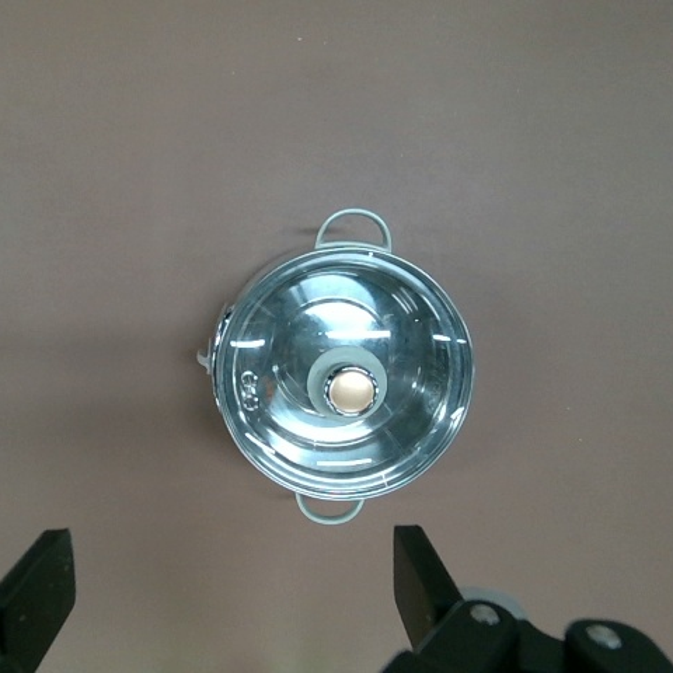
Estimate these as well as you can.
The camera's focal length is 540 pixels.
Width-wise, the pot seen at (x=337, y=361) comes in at 237 mm.
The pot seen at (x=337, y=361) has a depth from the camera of 476 mm.
